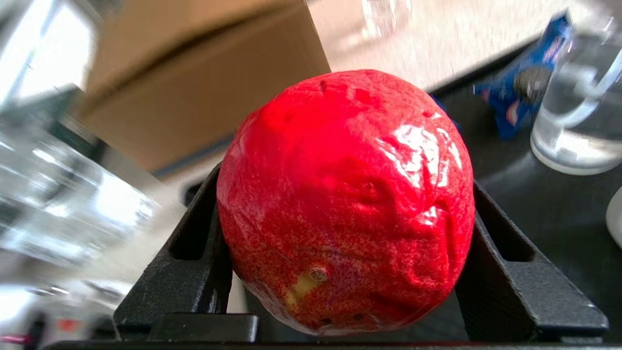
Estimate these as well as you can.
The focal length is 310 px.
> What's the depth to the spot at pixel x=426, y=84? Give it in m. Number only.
0.360
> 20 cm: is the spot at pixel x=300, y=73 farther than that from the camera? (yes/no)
yes
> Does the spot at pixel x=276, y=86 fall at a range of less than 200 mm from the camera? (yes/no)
no
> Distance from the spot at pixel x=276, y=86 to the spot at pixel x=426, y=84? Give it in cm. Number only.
17.6
